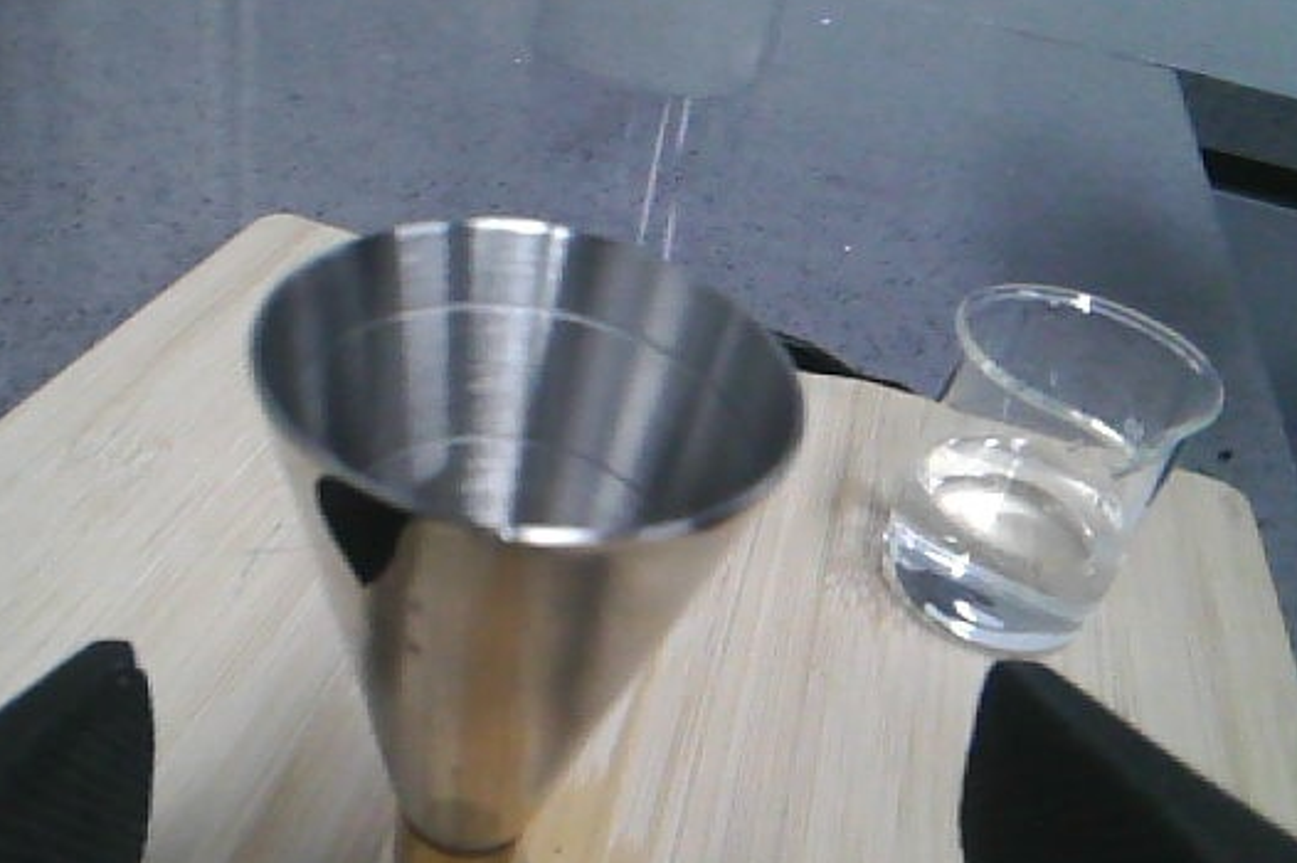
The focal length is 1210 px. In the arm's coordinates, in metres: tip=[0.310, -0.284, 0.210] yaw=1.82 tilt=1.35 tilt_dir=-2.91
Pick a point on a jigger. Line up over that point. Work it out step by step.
Jigger: at (523, 563)
Spot straight below the gripper: (566, 734)
Error right in the picture ≈ -0.006 m
Error up in the picture ≈ -0.008 m, ignoring height (the point only appears above the landing spot because of the viewpoint)
Picture right, in the arm's axes = (cos(yaw), sin(yaw)) = (cos(1.82), sin(1.82)) = (-0.247, 0.969)
Picture up, in the arm's axes = (-sin(yaw), cos(yaw)) = (-0.969, -0.247)
Move = error right × picture right + error up × picture up = -0.006 × (-0.247, 0.969) + (-0.008) × (-0.969, -0.247) = (0.009, -0.004) m
Goal = tip + move = (0.310, -0.284) + (0.009, -0.004) = (0.319, -0.288) m
Length of the move = √(0.009² + (-0.004)²) = 0.010 m
Lined up already (within 0.02 m)? 0.010 < 0.02, so yes
